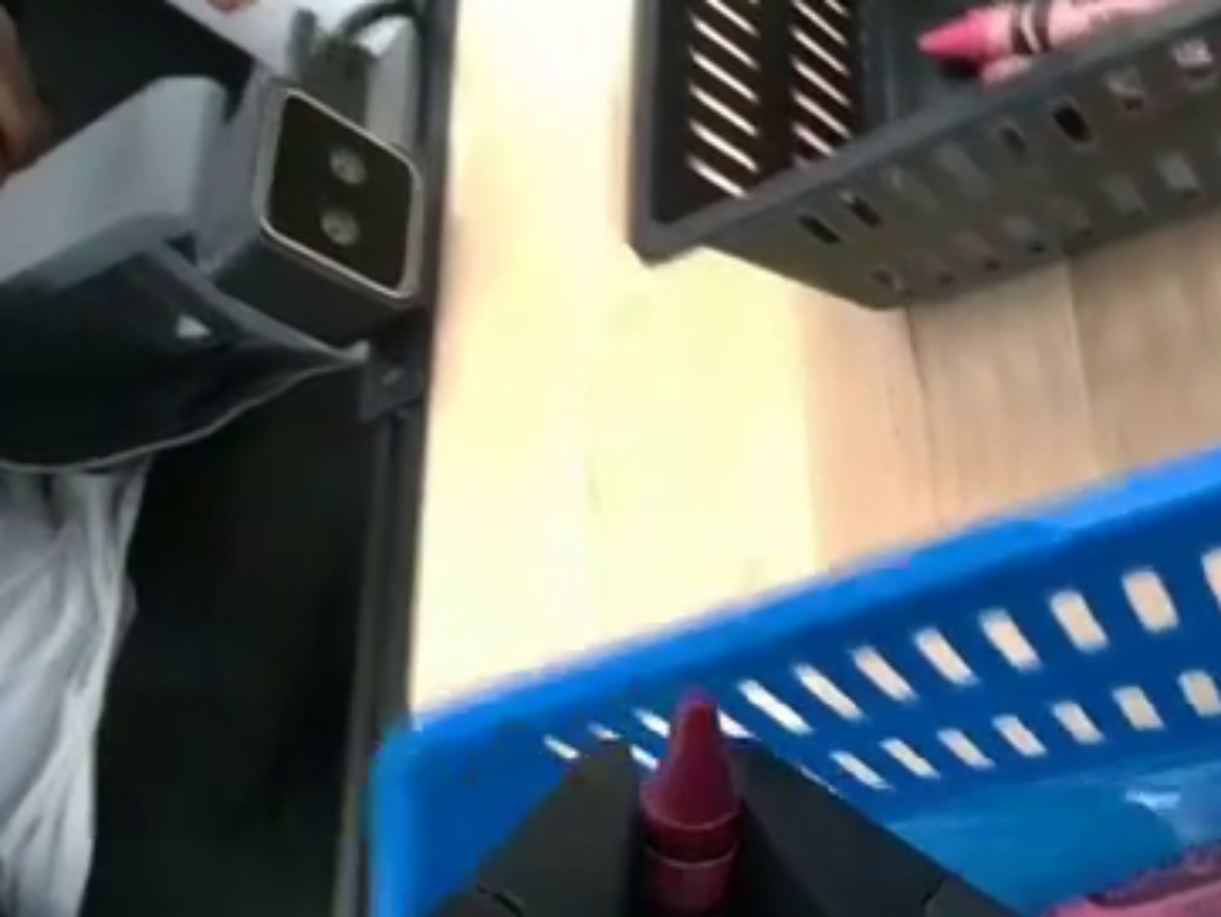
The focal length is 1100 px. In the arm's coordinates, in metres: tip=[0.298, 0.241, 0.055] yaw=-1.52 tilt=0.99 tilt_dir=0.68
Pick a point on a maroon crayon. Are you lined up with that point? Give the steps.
Maroon crayon: pixel (674, 905)
Going straight down, the gripper lands at: (957, 849)
Gap right in the picture ≈ 0.008 m (measured in the arm's xy plane; from this camera angle, the point appears left of the landing spot)
Gap up in the picture ≈ -0.014 m
Picture right, in the arm's axes = (cos(yaw), sin(yaw)) = (cos(-1.52), sin(-1.52)) = (0.051, -0.999)
Picture up, in the arm's axes = (-sin(yaw), cos(yaw)) = (0.999, 0.051)
Move = gap right · picture right + gap up · picture up = 0.008 · (0.051, -0.999) + (-0.014) · (0.999, 0.051) = (-0.014, -0.009) m
Target = tip + move = (0.298, 0.241) + (-0.014, -0.009) = (0.284, 0.232) m
Length of the move = √((-0.014)² + (-0.009)²) = 0.017 m
Lined up (within 0.02 m)? 0.017 < 0.02, so yes
